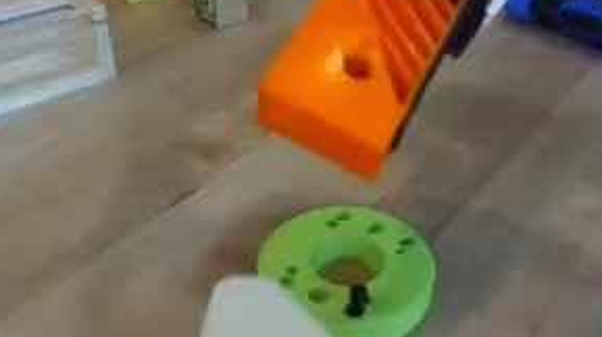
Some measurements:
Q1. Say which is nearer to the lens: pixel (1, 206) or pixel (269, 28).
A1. Pixel (1, 206)

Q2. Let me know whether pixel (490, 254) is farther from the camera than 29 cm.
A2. Yes

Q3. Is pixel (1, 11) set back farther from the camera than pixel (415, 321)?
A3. Yes

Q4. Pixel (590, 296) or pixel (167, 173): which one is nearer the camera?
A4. Pixel (590, 296)

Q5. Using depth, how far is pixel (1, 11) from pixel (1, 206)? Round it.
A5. 15 cm

